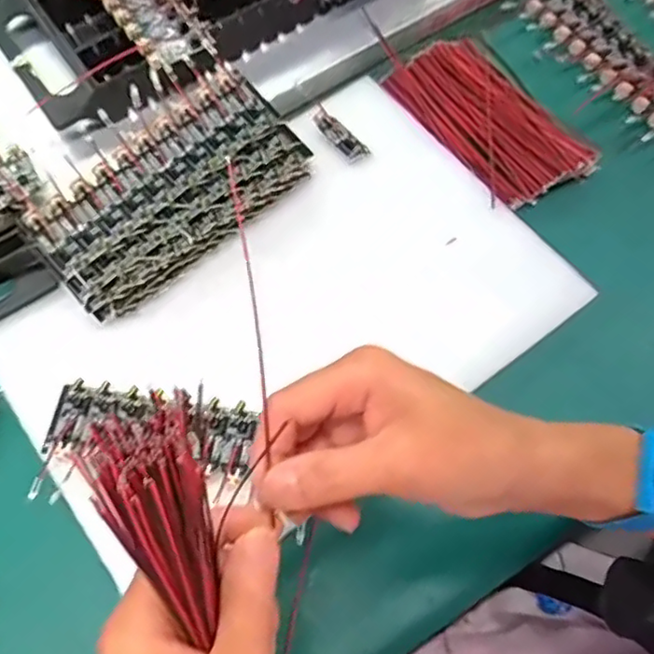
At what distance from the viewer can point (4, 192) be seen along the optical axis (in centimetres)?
37.3

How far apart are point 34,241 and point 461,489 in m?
0.270

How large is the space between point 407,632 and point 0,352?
0.286m

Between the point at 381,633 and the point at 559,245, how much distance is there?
31.7cm

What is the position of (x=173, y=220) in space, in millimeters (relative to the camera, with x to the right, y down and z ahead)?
(-90, -61, 363)

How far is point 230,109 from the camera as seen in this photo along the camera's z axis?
0.385 meters

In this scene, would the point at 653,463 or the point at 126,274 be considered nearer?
the point at 653,463

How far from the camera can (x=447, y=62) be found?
451 millimetres

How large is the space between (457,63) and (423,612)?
36.0cm

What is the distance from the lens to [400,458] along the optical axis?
0.688 feet

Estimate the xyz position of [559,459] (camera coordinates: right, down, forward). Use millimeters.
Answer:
(82, 48, 225)

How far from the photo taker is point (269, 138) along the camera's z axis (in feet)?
1.277

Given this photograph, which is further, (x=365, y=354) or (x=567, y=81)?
(x=567, y=81)

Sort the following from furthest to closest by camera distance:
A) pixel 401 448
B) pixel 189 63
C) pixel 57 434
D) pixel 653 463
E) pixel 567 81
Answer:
1. pixel 567 81
2. pixel 189 63
3. pixel 57 434
4. pixel 653 463
5. pixel 401 448

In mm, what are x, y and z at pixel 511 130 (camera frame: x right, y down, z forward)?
(120, -128, 426)

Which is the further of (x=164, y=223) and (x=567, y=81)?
(x=567, y=81)

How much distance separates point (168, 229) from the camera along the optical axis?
1.187 ft

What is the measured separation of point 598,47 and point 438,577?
392 mm

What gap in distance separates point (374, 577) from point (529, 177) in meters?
0.270

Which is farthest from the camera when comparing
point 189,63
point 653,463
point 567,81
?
point 567,81

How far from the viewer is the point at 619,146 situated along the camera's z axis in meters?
0.444

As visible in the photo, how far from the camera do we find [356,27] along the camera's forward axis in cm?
46.7

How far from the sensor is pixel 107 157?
1.200 feet
